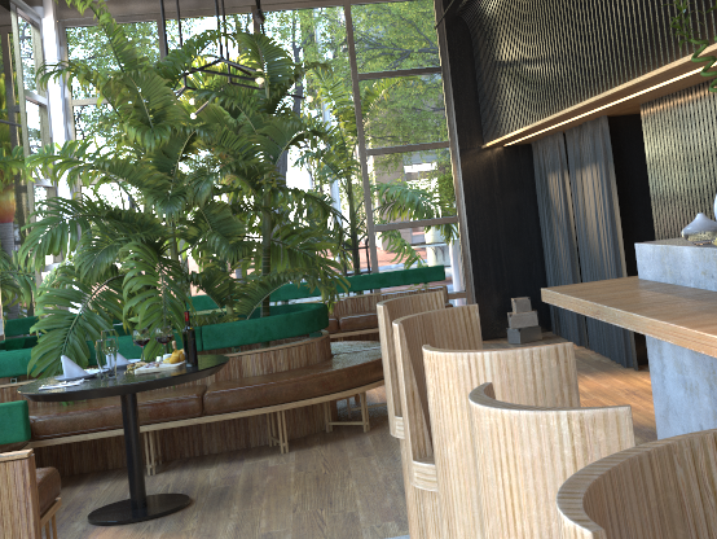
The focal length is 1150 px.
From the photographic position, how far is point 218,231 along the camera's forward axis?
8.50 metres

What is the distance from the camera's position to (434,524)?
3484 millimetres

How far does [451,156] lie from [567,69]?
4.26 m

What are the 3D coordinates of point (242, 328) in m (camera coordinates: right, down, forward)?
(-0.76, 0.38, 8.00)

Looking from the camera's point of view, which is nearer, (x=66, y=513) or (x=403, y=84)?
(x=66, y=513)

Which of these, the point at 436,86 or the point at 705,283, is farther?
the point at 436,86

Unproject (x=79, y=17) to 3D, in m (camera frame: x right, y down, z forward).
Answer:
(-2.84, -2.58, 12.05)

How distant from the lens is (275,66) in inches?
344

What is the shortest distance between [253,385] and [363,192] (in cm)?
508

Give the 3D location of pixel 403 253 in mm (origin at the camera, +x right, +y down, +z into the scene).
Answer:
(480, -175, 12395)

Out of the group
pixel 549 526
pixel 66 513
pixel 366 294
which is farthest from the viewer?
pixel 366 294

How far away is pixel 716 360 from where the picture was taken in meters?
3.98

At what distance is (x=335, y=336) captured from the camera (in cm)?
1172

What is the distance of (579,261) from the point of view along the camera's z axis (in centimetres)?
1059

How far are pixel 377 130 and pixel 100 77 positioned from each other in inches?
177

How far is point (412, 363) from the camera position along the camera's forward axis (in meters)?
3.60

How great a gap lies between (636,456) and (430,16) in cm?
1130

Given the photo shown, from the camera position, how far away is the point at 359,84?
1230cm

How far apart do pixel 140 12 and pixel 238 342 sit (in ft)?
17.5

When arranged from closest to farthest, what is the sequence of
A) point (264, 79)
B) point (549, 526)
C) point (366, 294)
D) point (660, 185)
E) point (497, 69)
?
point (549, 526)
point (660, 185)
point (264, 79)
point (497, 69)
point (366, 294)

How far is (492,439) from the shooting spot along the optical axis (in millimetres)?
1882

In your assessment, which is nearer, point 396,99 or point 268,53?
point 268,53

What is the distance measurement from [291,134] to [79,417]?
2417mm
